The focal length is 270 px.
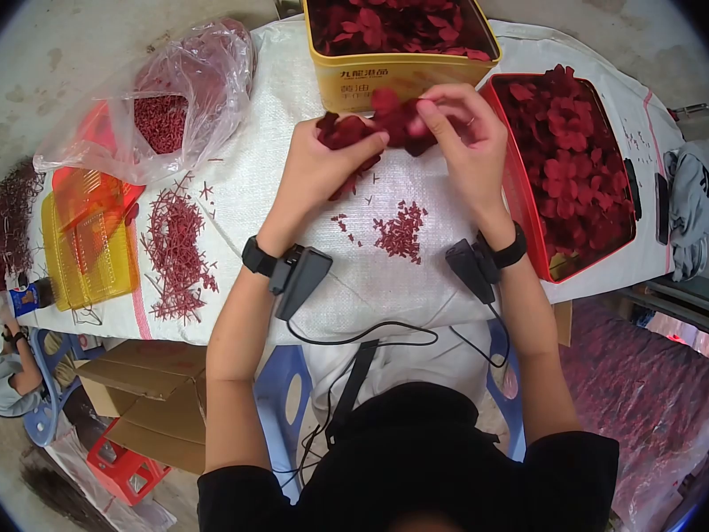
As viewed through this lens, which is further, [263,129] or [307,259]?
[263,129]

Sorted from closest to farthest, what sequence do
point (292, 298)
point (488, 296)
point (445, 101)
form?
point (445, 101) < point (292, 298) < point (488, 296)

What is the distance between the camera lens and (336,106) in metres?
0.267

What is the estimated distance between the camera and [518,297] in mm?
266

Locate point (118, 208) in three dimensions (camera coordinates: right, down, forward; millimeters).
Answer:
(-350, -88, 286)

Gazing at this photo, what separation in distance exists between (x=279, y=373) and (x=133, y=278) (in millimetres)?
284

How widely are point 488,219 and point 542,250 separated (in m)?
0.095

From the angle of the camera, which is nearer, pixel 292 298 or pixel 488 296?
pixel 292 298

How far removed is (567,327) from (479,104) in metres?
0.699

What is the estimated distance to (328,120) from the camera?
8.39 inches

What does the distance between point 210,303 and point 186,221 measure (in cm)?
11.3

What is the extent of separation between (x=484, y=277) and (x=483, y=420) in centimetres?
113.4

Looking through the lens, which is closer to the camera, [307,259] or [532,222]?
[307,259]

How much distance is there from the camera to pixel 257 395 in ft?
1.201

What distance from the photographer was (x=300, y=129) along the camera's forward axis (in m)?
0.226

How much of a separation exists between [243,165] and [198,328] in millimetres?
226

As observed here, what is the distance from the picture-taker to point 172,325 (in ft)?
1.048

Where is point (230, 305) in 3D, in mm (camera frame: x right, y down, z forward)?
(-129, 41, 261)

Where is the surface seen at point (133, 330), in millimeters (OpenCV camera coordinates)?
(-351, 102, 320)

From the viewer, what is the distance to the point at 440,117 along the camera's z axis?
0.190 metres

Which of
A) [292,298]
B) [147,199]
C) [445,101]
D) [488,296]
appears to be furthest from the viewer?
[147,199]

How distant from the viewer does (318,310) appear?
322mm

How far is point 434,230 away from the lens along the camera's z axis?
31.1cm
